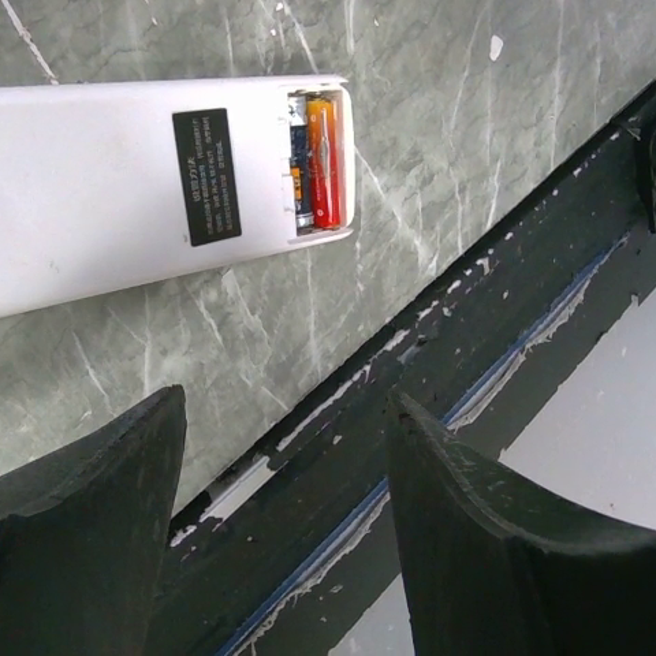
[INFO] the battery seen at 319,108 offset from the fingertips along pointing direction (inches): 3.7
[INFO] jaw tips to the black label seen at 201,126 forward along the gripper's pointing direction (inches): 2.6
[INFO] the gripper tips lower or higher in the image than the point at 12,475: higher
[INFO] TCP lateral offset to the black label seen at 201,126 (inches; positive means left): 0.9
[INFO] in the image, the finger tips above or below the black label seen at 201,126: below
